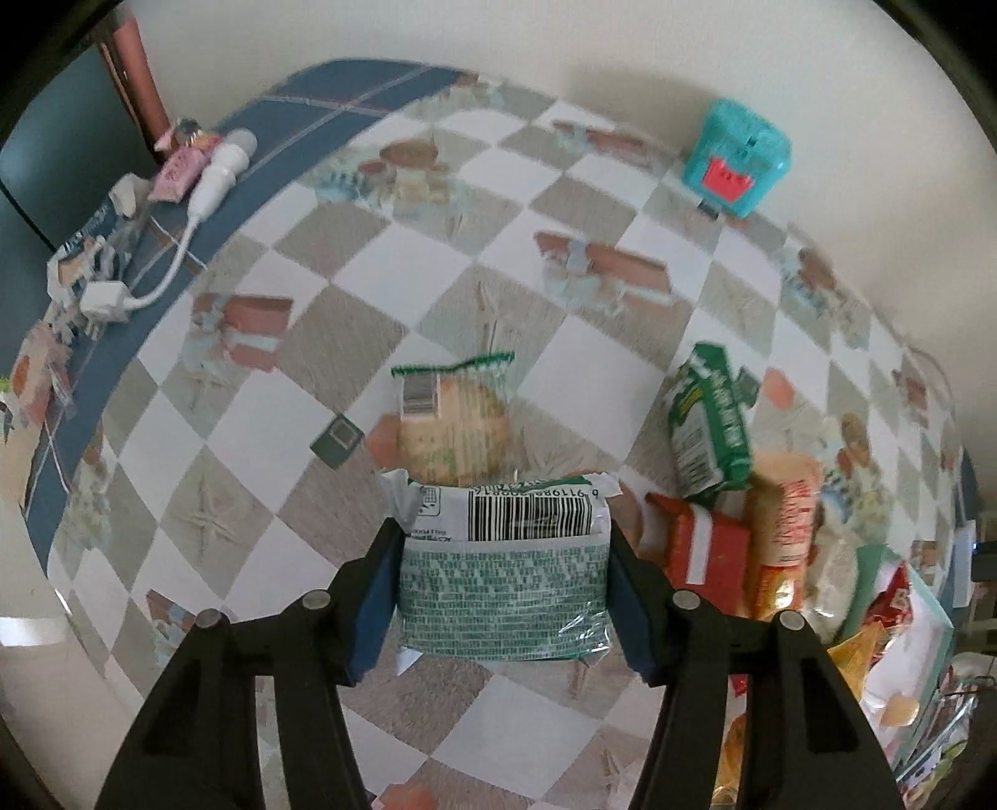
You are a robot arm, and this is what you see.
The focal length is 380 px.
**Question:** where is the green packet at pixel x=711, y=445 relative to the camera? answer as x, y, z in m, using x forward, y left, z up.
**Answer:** 0.150, -0.094, -0.007

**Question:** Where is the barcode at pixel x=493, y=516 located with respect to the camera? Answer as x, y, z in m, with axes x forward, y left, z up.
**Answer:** 0.098, 0.001, -0.023

